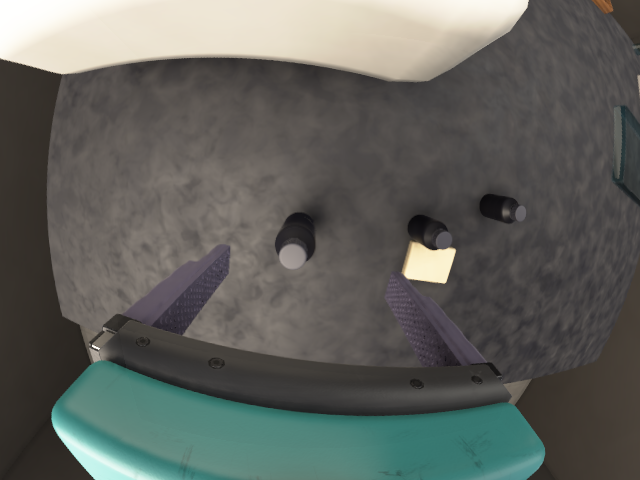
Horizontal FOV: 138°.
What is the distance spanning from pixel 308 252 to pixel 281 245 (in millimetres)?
29

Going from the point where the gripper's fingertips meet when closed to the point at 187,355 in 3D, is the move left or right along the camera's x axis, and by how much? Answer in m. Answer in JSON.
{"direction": "left", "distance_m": 0.029}

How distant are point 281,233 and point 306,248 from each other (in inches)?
1.41

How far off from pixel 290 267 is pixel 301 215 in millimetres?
112

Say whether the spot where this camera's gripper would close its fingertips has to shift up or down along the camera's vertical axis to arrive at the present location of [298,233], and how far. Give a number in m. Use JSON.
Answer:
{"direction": "up", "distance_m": 0.033}

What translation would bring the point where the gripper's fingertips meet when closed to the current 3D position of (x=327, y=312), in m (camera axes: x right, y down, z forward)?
(0.020, 0.089, 0.205)

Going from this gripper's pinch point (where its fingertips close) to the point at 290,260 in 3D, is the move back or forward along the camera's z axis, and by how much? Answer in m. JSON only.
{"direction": "forward", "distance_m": 0.035}

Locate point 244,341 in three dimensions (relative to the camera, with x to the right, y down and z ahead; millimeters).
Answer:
(-130, 175, 422)

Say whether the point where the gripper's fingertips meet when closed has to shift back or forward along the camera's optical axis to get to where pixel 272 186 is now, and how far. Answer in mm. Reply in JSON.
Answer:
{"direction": "forward", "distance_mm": 155}

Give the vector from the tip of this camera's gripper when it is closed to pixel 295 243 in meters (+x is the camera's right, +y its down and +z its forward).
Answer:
(-0.014, -0.023, 0.033)

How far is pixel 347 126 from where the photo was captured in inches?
13.54

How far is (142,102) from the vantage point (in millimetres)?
317

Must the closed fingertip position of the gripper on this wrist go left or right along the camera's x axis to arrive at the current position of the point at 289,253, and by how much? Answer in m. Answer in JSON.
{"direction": "left", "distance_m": 0.020}

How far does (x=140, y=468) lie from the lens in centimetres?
2.8

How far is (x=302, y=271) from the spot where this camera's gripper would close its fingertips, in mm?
189

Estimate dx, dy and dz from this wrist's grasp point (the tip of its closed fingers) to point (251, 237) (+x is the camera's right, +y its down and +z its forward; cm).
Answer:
(-9.2, -3.0, 17.2)

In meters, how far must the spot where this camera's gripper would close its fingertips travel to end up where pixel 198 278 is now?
0.09

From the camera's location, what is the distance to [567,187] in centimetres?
37.2

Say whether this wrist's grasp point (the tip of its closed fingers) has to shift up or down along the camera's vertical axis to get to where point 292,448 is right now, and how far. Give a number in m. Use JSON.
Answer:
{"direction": "down", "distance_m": 0.017}

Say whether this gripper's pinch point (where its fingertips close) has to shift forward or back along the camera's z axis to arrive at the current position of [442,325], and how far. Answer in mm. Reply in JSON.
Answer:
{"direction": "back", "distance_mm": 80}
